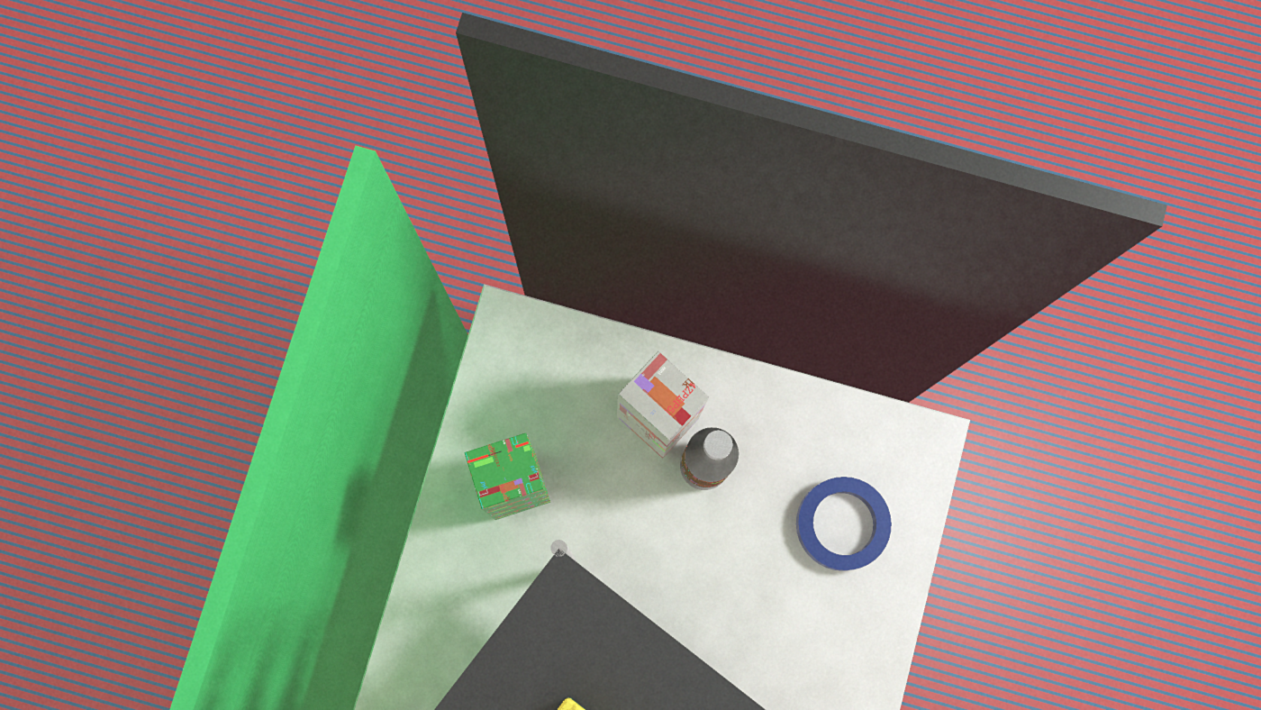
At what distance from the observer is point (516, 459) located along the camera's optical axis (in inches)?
62.18

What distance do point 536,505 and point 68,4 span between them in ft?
5.341

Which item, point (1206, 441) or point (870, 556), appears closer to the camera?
point (870, 556)

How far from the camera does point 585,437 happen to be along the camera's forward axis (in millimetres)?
1785

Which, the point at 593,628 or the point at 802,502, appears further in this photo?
the point at 802,502

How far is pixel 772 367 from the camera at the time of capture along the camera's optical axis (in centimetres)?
180.4

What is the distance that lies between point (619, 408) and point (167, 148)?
1.399 metres

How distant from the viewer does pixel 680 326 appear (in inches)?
89.30

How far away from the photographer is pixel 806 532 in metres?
1.745

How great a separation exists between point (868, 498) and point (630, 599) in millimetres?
312

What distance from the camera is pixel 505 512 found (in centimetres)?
170.3

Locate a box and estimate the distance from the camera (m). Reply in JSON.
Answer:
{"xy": [660, 404], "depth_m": 1.601}

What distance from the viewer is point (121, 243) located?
2686 mm

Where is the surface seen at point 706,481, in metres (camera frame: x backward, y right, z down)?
(-1.663, 0.087, 0.144)

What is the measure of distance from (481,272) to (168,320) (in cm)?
57.6

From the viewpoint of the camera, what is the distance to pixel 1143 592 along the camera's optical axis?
102.53 inches

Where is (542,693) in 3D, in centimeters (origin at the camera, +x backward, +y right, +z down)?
(-118.6, -7.2, 27.5)

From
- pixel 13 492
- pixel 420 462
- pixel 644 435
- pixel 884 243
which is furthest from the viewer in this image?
pixel 13 492
